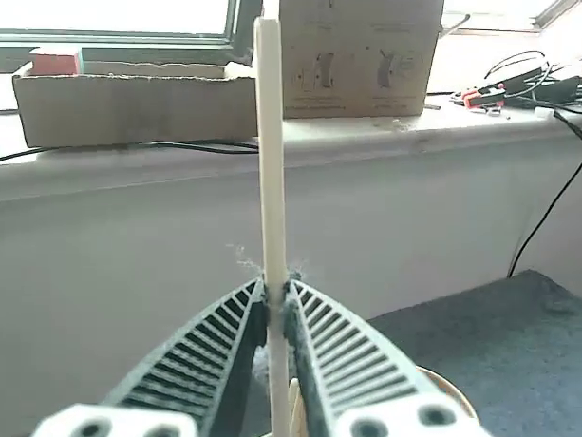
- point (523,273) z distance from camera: 65.5 cm
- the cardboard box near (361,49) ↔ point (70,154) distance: 28.5 cm
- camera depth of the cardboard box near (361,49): 43.0 cm
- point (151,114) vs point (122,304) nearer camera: Point (151,114)
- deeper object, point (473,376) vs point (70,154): Point (473,376)
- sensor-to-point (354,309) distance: 54.3 cm
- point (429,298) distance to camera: 59.9 cm
